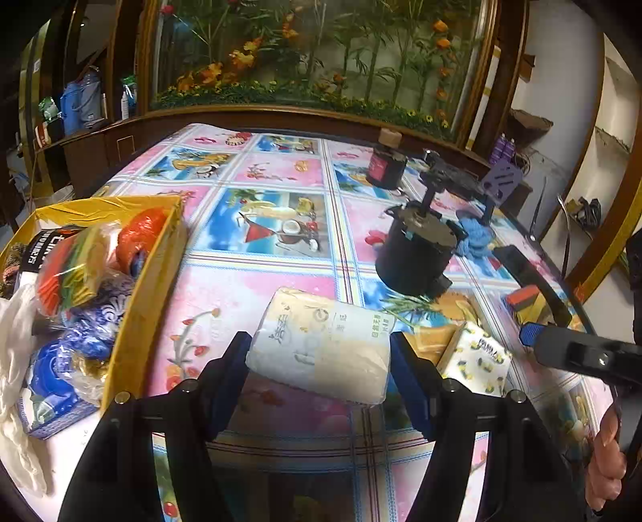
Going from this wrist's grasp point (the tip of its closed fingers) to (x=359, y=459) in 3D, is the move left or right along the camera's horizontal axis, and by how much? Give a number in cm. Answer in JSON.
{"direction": "right", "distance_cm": 2.2}

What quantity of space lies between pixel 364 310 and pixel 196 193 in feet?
0.875

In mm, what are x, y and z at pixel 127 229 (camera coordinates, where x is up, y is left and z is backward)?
(35, 162, -159)

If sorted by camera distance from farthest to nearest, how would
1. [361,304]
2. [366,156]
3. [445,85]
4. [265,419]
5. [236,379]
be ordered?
[445,85] → [366,156] → [361,304] → [265,419] → [236,379]

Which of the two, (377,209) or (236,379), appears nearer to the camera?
(236,379)

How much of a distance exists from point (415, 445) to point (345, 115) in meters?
1.299

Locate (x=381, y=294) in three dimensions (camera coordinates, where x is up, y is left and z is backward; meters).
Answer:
(-0.021, -0.052, -0.205)

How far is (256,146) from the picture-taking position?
443mm

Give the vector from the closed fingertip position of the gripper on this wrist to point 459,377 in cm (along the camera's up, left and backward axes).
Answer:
(-3.7, -9.4, -0.5)

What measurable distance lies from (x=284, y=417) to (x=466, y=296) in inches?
8.00

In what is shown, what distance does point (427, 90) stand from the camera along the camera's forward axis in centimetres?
102.8

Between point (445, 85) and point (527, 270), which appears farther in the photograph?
point (445, 85)

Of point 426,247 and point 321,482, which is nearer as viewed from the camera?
point 321,482

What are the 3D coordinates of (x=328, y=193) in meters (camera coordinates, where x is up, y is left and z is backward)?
(0.103, -0.011, -0.322)

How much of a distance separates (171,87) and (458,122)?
1662 mm

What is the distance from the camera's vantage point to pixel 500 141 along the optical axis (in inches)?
40.56

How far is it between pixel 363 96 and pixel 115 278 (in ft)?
4.485

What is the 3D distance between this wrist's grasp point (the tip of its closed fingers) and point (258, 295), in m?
0.072

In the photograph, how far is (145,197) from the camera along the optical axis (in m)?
0.182

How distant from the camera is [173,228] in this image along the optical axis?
0.172m

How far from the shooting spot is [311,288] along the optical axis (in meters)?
0.197

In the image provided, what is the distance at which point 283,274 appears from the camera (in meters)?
0.204

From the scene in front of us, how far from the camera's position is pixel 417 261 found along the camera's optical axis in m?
0.182

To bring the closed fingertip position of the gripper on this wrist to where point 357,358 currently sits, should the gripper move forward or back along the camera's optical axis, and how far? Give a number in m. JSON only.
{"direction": "back", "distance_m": 0.026}

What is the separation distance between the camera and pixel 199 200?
0.266 m

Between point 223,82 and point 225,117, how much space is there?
210 millimetres

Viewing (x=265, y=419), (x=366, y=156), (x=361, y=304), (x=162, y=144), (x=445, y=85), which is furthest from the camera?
(x=445, y=85)
